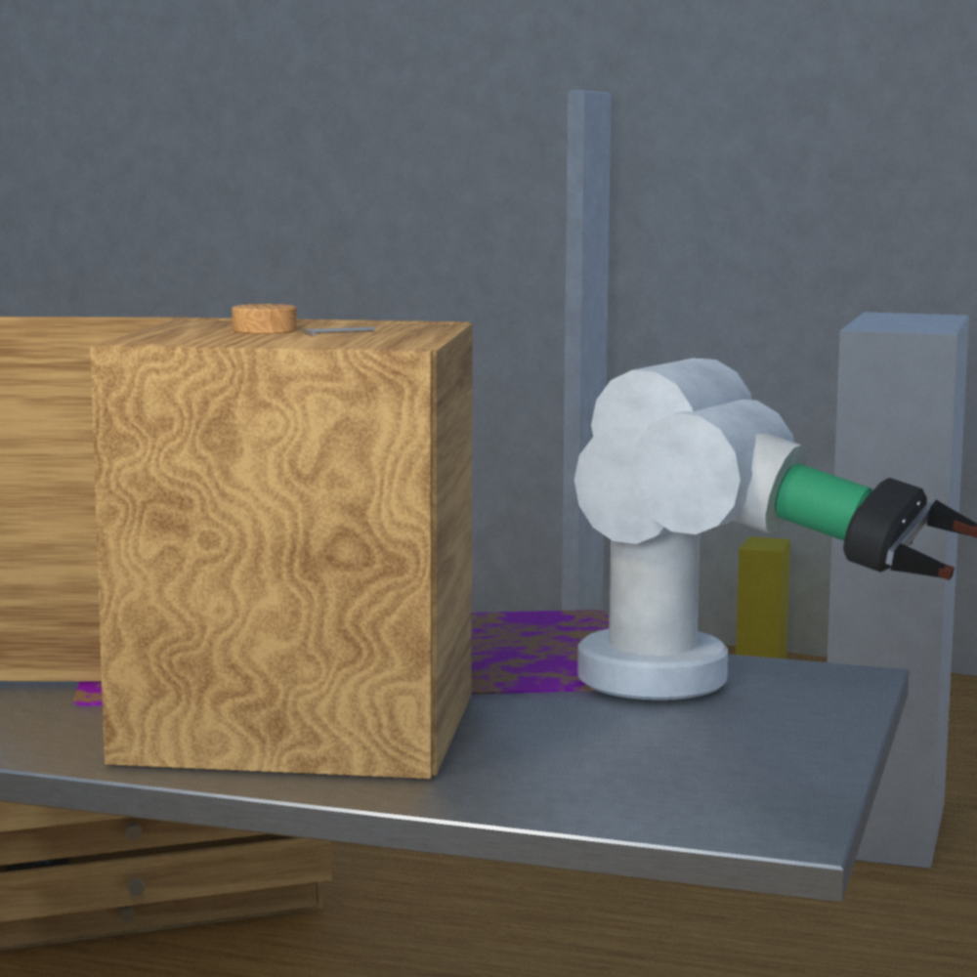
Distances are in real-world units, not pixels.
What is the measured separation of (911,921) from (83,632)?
6.370 feet

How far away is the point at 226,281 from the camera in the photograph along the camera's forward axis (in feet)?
18.081

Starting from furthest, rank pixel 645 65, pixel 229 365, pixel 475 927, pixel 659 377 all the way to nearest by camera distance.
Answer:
pixel 645 65 > pixel 475 927 > pixel 659 377 > pixel 229 365

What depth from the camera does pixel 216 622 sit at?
4.963 ft

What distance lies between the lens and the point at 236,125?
5.409 metres

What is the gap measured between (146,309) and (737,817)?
4.454 meters

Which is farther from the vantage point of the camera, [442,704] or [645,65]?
[645,65]

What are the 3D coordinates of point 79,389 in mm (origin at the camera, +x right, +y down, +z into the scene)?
(-373, -90, 1722)

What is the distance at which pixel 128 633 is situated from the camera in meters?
1.523

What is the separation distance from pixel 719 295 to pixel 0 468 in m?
3.329

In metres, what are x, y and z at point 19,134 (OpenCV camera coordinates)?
(-1.429, -1.078, 5.751)

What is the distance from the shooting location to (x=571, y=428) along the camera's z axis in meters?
4.575

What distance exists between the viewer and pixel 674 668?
67.81 inches

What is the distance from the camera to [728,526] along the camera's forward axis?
16.249 feet

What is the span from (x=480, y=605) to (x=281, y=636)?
150.26 inches

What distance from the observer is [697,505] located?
1654 millimetres

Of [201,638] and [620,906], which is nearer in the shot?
[201,638]
